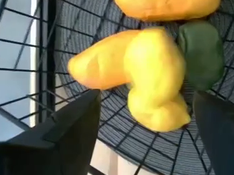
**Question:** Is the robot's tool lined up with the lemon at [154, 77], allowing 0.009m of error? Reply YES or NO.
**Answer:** NO

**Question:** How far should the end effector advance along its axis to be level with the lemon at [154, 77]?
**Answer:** About 3in, forward only.

